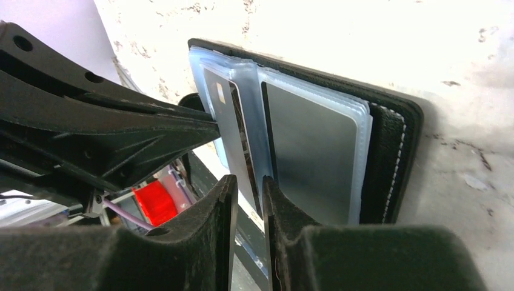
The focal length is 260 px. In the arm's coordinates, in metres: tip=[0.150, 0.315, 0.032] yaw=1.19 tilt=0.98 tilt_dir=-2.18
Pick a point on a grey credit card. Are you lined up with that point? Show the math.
Grey credit card: at (222, 89)
Where the gripper would land if it went straight down: (277, 166)
Offset right in the image ~ -0.029 m
Offset up in the image ~ 0.043 m
Image right, in the arm's axes = (cos(yaw), sin(yaw)) = (cos(1.19), sin(1.19)) = (0.372, 0.928)
Image up, in the arm's axes = (-sin(yaw), cos(yaw)) = (-0.928, 0.372)
Move = offset right * image right + offset up * image up = -0.029 * (0.372, 0.928) + 0.043 * (-0.928, 0.372) = (-0.051, -0.011) m
New position = tip + move = (0.150, 0.315) + (-0.051, -0.011) = (0.099, 0.304) m
Distance to move = sqrt((-0.051)**2 + (-0.011)**2) = 0.052 m
Lined up (within 0.02 m)? 0.052 >= 0.02, so no
